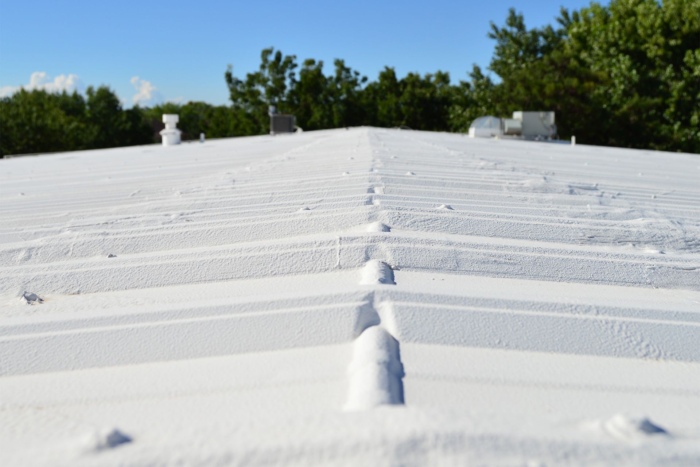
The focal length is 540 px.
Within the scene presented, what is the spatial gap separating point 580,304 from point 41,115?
38.3 m

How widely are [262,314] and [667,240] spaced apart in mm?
1696

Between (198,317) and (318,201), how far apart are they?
1.30 m

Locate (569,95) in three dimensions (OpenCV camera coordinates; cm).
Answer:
(913, -575, 2231)

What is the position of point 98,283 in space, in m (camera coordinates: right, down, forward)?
(-0.81, 0.16, 1.73)

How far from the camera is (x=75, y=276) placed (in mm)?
1782

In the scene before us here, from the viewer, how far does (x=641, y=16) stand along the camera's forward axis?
22.4m

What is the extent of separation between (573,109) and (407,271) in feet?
76.0

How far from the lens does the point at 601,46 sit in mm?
23719

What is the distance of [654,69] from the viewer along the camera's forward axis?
881 inches

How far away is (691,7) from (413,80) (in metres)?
16.0

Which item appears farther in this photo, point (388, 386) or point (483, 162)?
point (483, 162)

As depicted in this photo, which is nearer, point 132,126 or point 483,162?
point 483,162

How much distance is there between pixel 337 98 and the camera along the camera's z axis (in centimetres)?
3516

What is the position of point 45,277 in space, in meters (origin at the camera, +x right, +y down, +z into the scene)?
(-1.02, 0.15, 1.80)

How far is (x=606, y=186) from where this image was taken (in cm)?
371

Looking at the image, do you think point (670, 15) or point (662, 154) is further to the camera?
point (670, 15)

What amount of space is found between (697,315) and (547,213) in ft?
3.41

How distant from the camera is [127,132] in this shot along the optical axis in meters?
37.3

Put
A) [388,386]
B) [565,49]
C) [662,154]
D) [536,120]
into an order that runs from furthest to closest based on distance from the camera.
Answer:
1. [565,49]
2. [536,120]
3. [662,154]
4. [388,386]

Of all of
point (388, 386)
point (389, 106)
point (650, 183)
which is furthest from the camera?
point (389, 106)

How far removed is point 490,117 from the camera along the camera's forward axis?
41.1 ft

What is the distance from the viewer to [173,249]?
2055 mm
